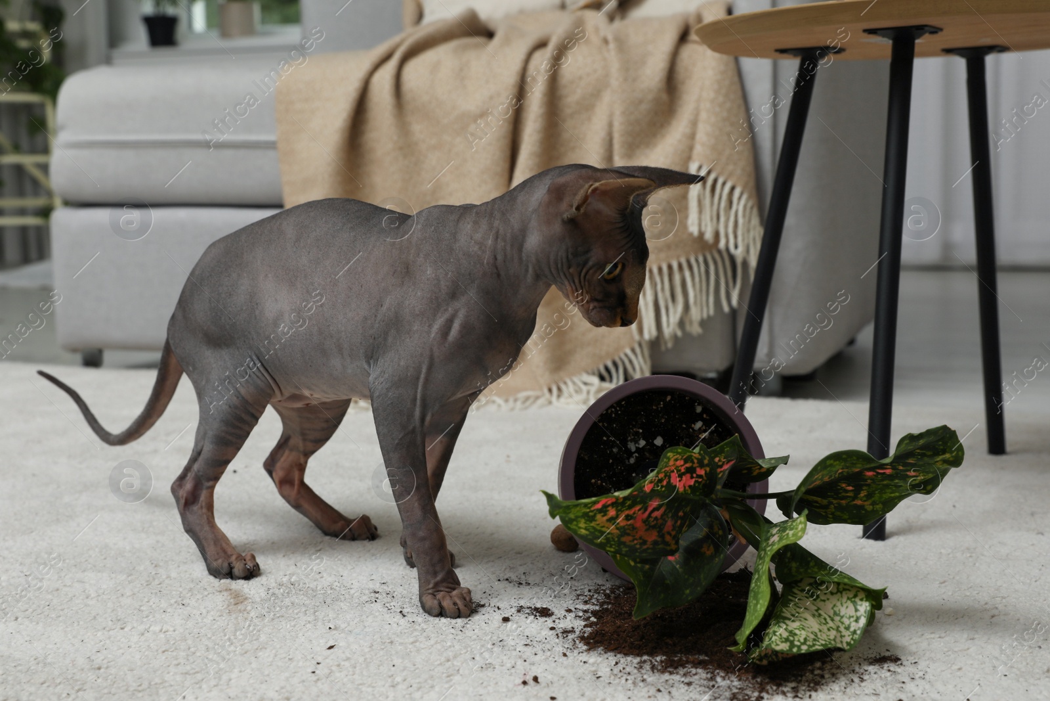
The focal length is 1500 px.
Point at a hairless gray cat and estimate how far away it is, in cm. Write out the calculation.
Position in the image: (381, 338)
Endpoints: (113, 443), (696, 175)
Span in pixels = √((696 − 113)² + (443 − 175)²) = 642 px
Actual span ≈ 44.8 cm
Distance = focal length × actual span ÷ span in pixels = 1500 × 44.8 ÷ 642 = 104.7 cm
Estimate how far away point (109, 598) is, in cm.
106.4
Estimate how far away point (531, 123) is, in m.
1.642
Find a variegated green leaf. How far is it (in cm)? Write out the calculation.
Position in the image: (874, 478)
Endpoints: (783, 512), (962, 447)
Span in pixels = √((962 − 783)² + (512 − 447)²) = 190 px
Actual span ≈ 12.4 cm
Distance = focal length × actual span ÷ span in pixels = 1500 × 12.4 ÷ 190 = 97.9 cm
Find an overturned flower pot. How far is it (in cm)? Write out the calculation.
Position in the image: (645, 438)
Endpoints: (559, 472), (741, 413)
Span in pixels = √((741 − 559)² + (472 − 413)²) = 191 px
Actual span ≈ 14.1 cm
Distance = focal length × actual span ÷ span in pixels = 1500 × 14.1 ÷ 191 = 110.7 cm
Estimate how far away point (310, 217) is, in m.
1.097
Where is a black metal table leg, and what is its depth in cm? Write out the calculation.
Position in the image: (890, 245)
Endpoints: (873, 539), (906, 26)
Span in pixels = √((906 − 873)² + (539 − 26)²) = 514 px
Actual span ≈ 40.7 cm
Distance = focal length × actual span ÷ span in pixels = 1500 × 40.7 ÷ 514 = 118.8 cm
